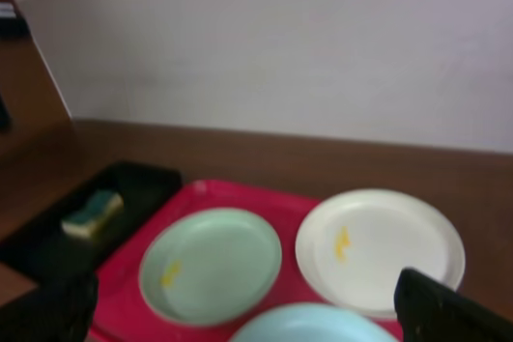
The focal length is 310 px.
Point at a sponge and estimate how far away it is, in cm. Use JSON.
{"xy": [83, 222], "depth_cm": 50.3}
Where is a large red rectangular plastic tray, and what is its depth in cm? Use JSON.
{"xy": [126, 322], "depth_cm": 36.8}
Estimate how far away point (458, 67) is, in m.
0.510
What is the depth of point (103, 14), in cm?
77.3
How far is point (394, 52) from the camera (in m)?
0.540
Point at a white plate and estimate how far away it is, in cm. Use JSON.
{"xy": [375, 232], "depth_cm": 40.9}
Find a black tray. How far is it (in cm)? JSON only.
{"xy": [52, 256], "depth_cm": 48.2}
